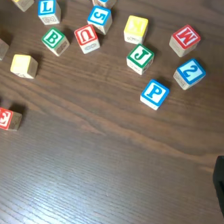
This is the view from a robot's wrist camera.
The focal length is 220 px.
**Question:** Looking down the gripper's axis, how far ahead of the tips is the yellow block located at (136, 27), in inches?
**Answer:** Looks like 11.0 inches.

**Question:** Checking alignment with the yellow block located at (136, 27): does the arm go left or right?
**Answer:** From what I can see, right.

